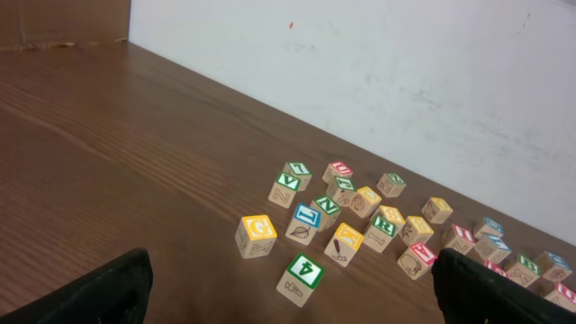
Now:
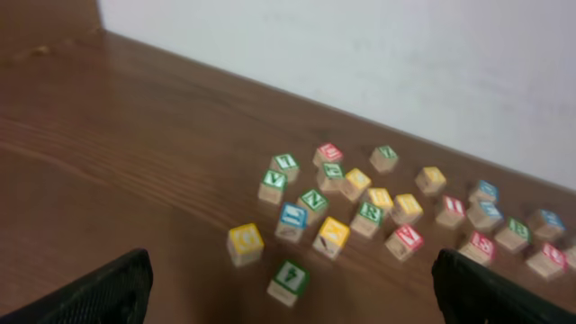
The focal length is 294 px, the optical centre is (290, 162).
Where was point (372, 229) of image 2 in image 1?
[384, 245]
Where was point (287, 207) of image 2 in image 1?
[301, 207]
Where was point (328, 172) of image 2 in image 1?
[341, 185]
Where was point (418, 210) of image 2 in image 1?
[430, 232]
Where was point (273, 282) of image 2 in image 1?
[286, 274]
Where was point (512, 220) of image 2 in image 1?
[522, 257]
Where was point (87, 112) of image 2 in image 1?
[103, 99]
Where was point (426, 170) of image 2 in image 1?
[433, 200]
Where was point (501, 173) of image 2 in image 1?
[502, 218]
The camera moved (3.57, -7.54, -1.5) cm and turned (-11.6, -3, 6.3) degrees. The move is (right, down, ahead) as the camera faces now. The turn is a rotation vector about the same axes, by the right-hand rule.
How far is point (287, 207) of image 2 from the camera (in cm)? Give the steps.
Same point in image 1: (301, 207)
Lens distortion: small
Without the rotation = (301, 207) rotated by (11.6, 3, -6.3) degrees = (318, 145)
Parallax in y = 145 - 207 = -62 px
Pixels from centre = 145 - 162 = -17 px
Depth = (focal length × move down - pixels from centre × move ahead) / parallax = (294 × (-7.54) - (-17) × (-1.5)) / (-62) = (-2216.76 - 25.5) / (-62) = -2242.26 / (-62) = 36.2 cm
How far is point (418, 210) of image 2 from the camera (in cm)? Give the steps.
Same point in image 1: (430, 232)
Lens distortion: small
Without the rotation = (430, 232) rotated by (11.6, 3, -6.3) degrees = (450, 156)
Parallax in y = 156 - 210 = -54 px
Pixels from centre = 156 - 162 = -6 px
Depth = (focal length × move down - pixels from centre × move ahead) / parallax = (294 × (-7.54) - (-6) × (-1.5)) / (-54) = (-2216.76 - 9) / (-54) = -2225.76 / (-54) = 41.2 cm
